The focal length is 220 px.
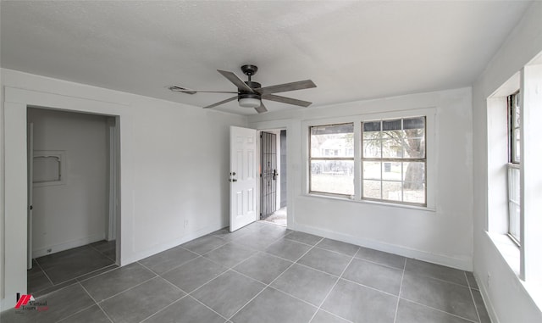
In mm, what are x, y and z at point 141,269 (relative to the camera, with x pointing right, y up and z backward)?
(-1720, -1423, -2924)

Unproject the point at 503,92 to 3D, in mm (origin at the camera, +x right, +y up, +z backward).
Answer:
(2051, 605, -1950)

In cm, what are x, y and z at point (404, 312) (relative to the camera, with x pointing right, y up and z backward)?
(126, -142, -209)

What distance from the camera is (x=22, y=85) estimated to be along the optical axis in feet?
7.45

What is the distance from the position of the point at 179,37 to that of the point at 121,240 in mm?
2779

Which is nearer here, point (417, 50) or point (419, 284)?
point (417, 50)

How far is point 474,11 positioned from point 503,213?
6.09 feet

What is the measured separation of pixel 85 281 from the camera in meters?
2.61

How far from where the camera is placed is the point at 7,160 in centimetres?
219

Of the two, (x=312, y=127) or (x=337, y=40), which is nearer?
(x=337, y=40)

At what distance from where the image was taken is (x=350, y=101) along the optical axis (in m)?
3.60

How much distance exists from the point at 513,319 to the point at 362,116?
2.75m

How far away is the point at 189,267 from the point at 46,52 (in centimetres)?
270

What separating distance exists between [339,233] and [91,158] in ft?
14.6

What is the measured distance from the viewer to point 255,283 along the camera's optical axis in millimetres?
2572

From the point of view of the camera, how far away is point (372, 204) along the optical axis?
11.5 ft

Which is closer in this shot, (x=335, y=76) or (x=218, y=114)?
(x=335, y=76)

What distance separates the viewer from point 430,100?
3041mm

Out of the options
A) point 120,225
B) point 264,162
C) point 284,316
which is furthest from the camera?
point 264,162

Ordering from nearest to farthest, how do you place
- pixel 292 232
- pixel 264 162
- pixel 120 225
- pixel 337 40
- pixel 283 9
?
1. pixel 283 9
2. pixel 337 40
3. pixel 120 225
4. pixel 292 232
5. pixel 264 162

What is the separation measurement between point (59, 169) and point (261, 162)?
137 inches

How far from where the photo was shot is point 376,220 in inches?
137

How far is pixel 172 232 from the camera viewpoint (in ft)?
11.8
